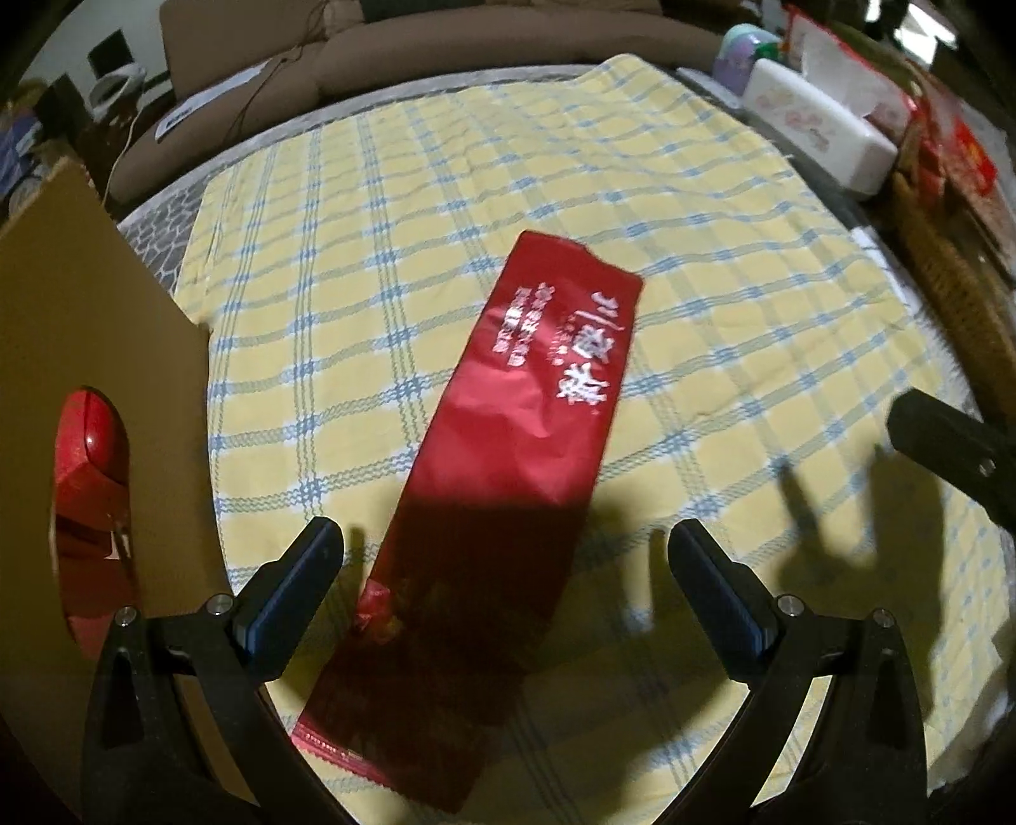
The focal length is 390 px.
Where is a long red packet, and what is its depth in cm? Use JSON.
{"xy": [411, 697], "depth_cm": 10.3}
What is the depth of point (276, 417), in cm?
15.1
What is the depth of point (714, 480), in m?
0.139
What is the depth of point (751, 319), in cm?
17.1
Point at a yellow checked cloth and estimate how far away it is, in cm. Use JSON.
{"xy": [343, 262], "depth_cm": 19.3}
